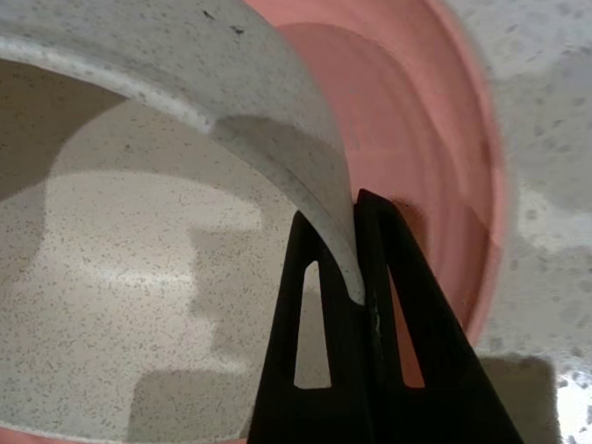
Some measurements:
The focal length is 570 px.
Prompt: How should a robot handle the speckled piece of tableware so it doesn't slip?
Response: It should pinch the rim firmly but gently and lift slowly, keeping it level.

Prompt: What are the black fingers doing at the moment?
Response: They are straddling the rim of a speckled, pale bowl-like dish, one finger on each side.

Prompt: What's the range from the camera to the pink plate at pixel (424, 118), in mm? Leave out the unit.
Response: 173

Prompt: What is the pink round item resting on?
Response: It appears to be resting on a pale, speckled surface.

